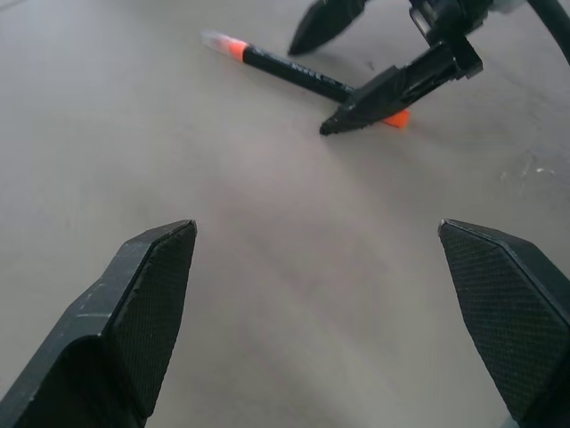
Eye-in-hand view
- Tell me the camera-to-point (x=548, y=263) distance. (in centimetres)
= 6.7
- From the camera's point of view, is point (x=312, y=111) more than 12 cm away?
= yes
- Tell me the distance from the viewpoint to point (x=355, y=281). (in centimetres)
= 16.4
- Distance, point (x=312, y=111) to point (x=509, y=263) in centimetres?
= 16.8
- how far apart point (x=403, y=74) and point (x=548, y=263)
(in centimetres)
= 14.0
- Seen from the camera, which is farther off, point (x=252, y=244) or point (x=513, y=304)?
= point (x=252, y=244)
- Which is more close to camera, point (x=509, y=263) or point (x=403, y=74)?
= point (x=509, y=263)
